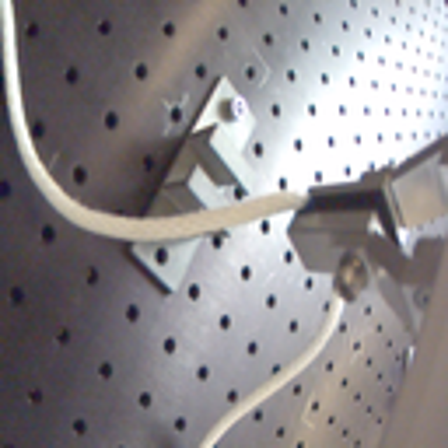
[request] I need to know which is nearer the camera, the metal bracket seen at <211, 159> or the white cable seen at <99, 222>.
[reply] the white cable
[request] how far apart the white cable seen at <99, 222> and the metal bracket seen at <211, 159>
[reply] 6.5 centimeters
